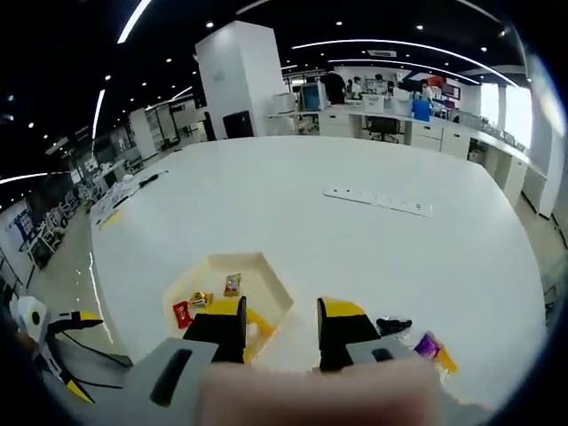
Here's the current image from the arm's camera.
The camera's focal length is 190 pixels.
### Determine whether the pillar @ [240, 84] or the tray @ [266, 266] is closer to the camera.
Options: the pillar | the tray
the tray

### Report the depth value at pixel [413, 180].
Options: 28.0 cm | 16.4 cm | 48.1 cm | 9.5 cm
48.1 cm

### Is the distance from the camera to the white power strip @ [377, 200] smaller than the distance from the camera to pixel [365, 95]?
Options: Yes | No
Yes

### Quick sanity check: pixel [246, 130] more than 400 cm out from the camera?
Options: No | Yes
No

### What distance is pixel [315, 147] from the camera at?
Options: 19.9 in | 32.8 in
32.8 in

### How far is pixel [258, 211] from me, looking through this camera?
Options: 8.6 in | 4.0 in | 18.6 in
18.6 in

